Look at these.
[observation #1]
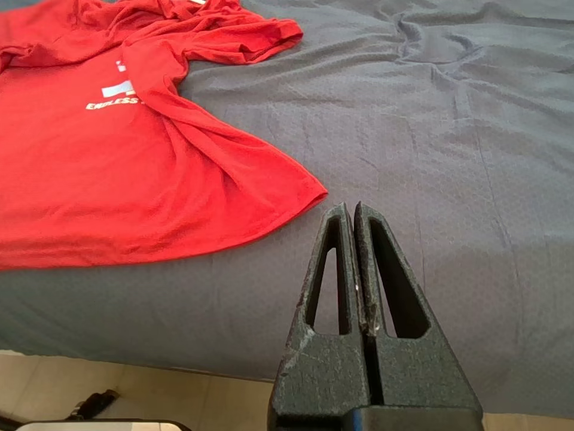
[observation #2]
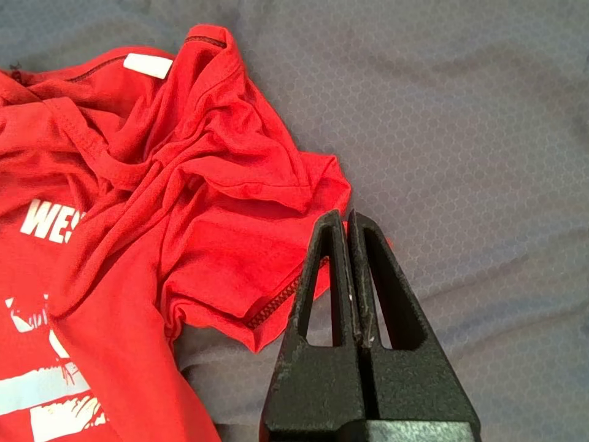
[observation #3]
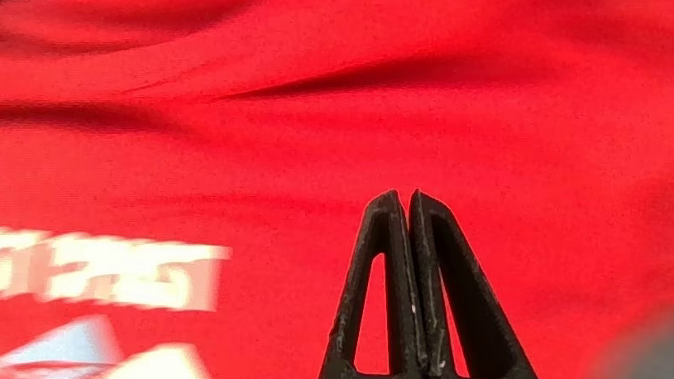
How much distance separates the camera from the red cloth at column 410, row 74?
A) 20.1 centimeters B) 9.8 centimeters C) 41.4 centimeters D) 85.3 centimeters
A
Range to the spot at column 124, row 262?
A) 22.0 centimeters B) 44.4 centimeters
A
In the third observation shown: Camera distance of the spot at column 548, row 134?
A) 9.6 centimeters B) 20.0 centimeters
B
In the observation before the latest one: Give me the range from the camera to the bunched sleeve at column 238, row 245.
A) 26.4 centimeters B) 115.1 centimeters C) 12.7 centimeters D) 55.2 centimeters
A
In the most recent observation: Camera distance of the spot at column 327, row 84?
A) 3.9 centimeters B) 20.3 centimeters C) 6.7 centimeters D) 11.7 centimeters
B
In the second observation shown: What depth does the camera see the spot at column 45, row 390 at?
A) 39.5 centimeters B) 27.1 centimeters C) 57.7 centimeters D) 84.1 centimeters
B
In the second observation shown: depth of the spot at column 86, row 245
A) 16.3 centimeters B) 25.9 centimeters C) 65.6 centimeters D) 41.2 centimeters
B
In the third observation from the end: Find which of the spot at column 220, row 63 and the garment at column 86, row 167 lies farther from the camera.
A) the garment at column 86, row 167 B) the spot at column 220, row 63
B
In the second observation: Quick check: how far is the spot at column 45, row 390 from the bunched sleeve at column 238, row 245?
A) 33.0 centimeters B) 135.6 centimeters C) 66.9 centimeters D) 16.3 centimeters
D
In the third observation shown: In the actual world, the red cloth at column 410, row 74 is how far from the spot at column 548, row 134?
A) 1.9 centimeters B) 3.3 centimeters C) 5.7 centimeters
C
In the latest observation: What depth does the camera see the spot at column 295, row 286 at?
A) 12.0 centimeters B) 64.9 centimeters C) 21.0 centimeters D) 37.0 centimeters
C
